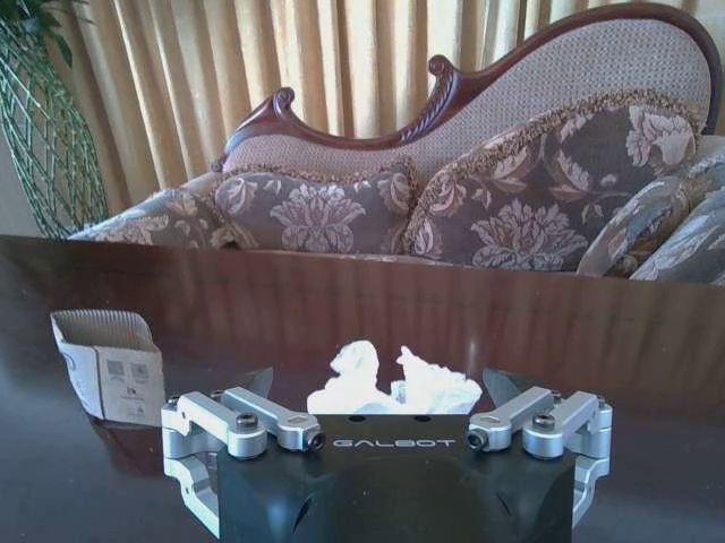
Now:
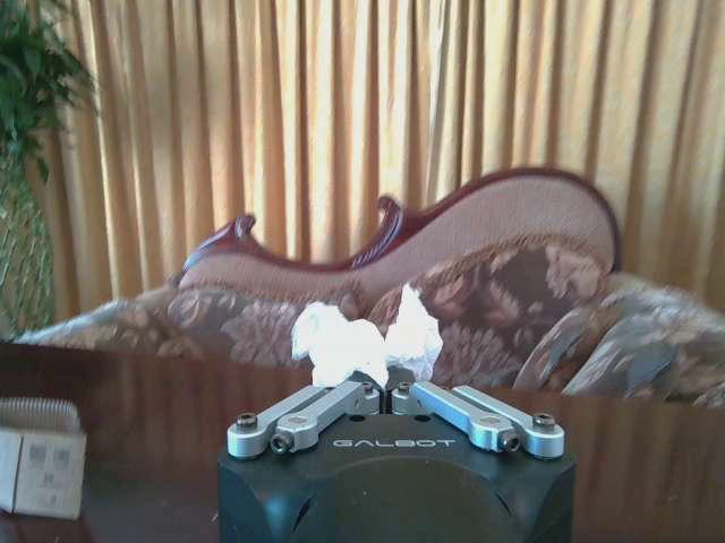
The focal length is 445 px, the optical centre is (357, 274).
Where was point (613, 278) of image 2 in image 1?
[707, 141]
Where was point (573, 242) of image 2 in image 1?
[663, 99]
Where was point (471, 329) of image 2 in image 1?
[534, 205]
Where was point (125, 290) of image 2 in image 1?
[170, 177]
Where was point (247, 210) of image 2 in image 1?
[283, 84]
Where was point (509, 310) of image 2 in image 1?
[578, 182]
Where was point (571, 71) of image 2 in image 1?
out of view
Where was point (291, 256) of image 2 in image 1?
[334, 133]
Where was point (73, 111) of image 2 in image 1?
out of view
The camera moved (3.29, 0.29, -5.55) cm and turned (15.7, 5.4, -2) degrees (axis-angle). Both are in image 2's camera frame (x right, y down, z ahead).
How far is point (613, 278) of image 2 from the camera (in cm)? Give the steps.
Match in image 1: (707, 141)
Lens distortion: small
Without the rotation = (707, 141) rotated by (-15.7, -5.4, 2) degrees = (634, 281)
Disparity in x = 634 - 613 = 21 px
Pixels from centre = 634 - 357 = 277 px
Depth = (focal length · move right - pixels from centre · move ahead) / disparity = (445 · 3.29 - 277 · (-5.55)) / 21 = (1464.05 - (-1537.35)) / 21 = 3001.4 / 21 = 142.9 cm
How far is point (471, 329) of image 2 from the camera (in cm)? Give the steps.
Match in image 1: (534, 205)
Lens distortion: small
Without the rotation = (534, 205) rotated by (-15.7, -5.4, 2) degrees = (487, 333)
Disparity in x = 487 - 471 = 16 px
Pixels from centre = 487 - 357 = 130 px
Depth = (focal length · move right - pixels from centre · move ahead) / disparity = (445 · 3.29 - 130 · (-5.55)) / 16 = (1464.05 - (-721.5)) / 16 = 2185.55 / 16 = 136.6 cm
